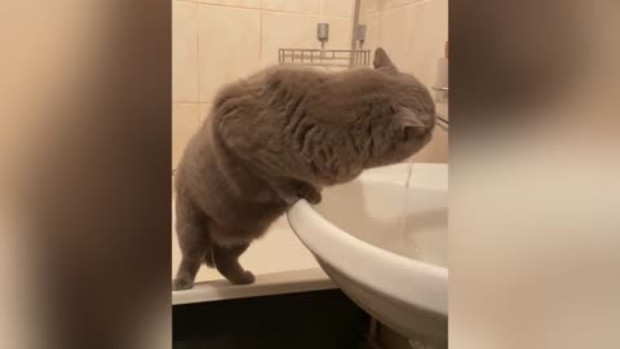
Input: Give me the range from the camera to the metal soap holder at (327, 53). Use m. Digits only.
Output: 2.125
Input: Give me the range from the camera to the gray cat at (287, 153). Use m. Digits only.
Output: 1.209
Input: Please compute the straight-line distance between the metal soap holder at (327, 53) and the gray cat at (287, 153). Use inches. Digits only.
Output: 38.0
